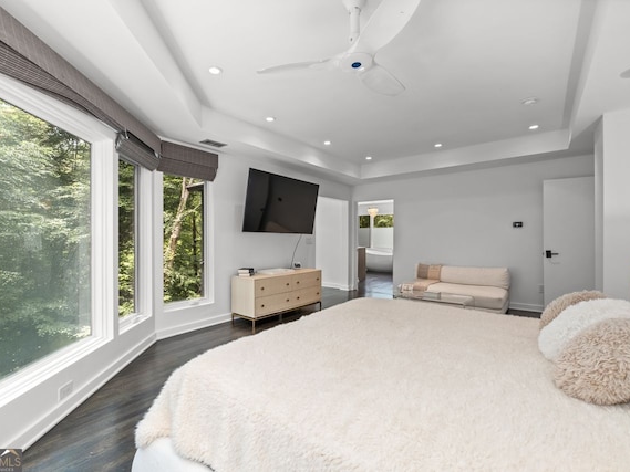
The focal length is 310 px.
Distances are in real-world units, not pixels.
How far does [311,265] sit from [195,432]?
442 cm

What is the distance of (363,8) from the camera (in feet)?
5.96

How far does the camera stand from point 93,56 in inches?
75.2

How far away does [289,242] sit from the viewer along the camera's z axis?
5122 mm

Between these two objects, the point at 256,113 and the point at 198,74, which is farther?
the point at 256,113

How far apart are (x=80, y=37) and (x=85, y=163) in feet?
3.55

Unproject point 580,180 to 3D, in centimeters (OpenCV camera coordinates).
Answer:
(364, -76, 431)

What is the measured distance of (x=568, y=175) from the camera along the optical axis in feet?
15.1

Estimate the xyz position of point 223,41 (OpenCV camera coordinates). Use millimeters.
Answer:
(-664, -1401, 2183)

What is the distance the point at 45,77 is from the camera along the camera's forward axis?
1756mm

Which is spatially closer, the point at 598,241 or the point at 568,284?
the point at 598,241

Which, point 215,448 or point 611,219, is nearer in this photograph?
point 215,448

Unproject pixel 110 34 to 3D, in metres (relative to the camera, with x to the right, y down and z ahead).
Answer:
(-1.17, -1.15, 1.71)

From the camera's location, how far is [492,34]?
215 cm

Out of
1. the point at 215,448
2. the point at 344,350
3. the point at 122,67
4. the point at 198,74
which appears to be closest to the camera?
the point at 215,448

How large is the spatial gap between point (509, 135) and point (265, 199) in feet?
11.4

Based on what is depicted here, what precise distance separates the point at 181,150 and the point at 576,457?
3.89 m

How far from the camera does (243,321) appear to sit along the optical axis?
4.23 m

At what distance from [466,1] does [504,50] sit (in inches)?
27.9

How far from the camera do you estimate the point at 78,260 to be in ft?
7.79

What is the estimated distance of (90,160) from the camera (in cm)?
252

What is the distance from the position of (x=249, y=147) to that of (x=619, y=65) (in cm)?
336

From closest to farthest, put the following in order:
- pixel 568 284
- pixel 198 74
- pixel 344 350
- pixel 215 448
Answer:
1. pixel 215 448
2. pixel 344 350
3. pixel 198 74
4. pixel 568 284
